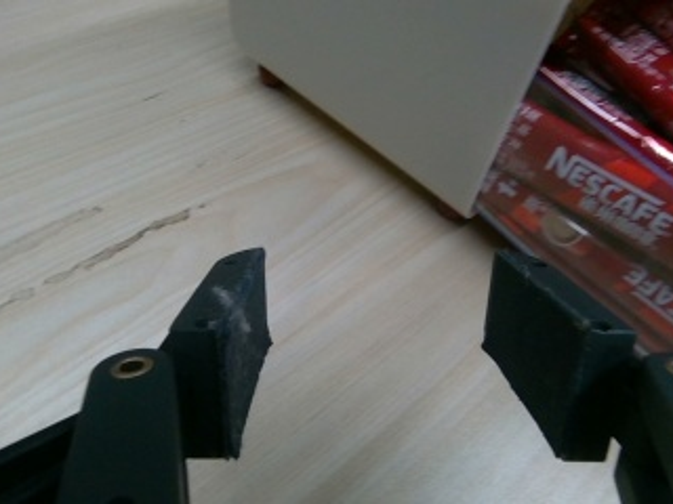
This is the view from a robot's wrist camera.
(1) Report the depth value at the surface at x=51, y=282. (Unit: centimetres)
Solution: 17.3
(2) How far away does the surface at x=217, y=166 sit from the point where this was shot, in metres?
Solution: 0.213
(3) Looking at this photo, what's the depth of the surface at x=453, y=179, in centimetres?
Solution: 17.5
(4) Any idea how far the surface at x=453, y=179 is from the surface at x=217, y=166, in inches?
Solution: 4.2
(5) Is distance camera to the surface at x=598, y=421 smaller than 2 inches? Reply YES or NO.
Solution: NO
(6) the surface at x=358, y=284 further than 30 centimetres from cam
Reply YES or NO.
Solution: NO
